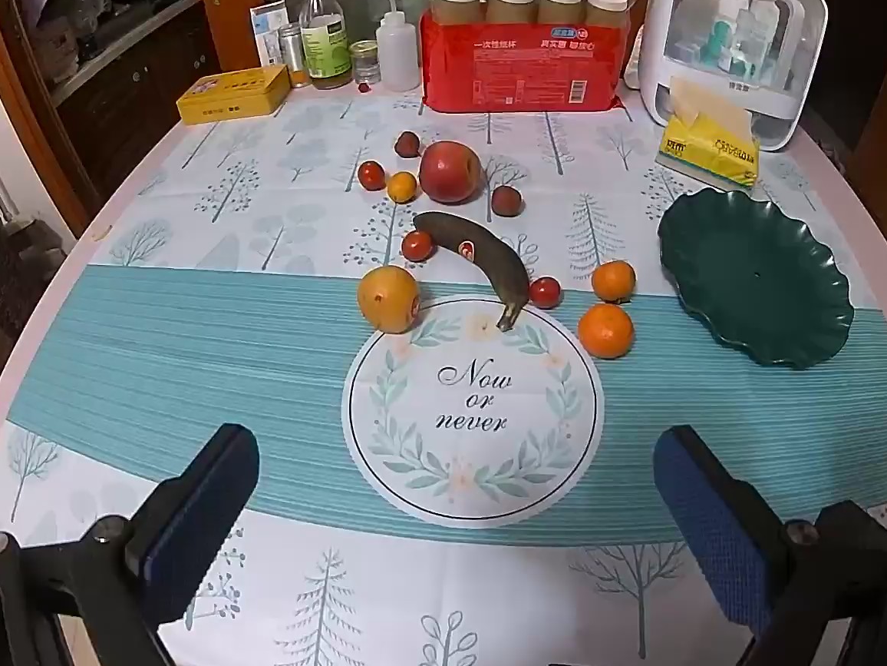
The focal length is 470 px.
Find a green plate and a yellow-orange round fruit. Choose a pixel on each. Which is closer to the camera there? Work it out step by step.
Green plate: pixel (750, 269), depth ~ 43.4 cm
Yellow-orange round fruit: pixel (605, 331), depth ~ 36.5 cm
Depths: 36.5 < 43.4
Closer: yellow-orange round fruit
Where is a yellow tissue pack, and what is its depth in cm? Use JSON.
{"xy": [707, 134], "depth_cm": 51.1}
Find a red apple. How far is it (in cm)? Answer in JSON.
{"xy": [451, 171], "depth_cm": 47.6}
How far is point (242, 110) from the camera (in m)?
0.675
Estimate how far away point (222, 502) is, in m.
0.088
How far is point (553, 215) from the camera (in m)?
0.499
